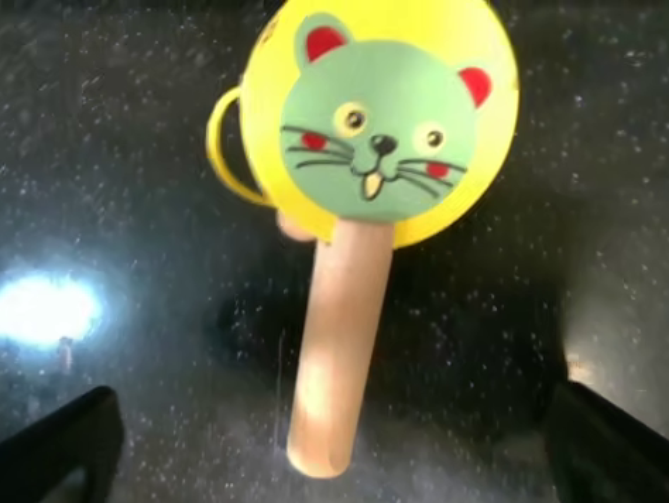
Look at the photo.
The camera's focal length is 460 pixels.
**Question:** Which half of the frame is the better place to drop a tool that must not touch the yellow disc at x=450, y=28, right or left?
**Answer:** Left.

**Question:** If a hook dragged the yellow disc at x=450, y=28 horizontally until it lined up with the picture's centre, would it move right or left?
**Answer:** Left.

**Question:** If y grows downward from the top of the photo, does the wooden handle at x=353, y=260 have a bigger y than the yellow disc at x=450, y=28?
**Answer:** Yes.

**Question:** Scanning the photo bottom row first and moving up, which gets encountered earlier, the yellow rattle drum at x=374, y=93 or the wooden handle at x=353, y=260?
**Answer:** The wooden handle.

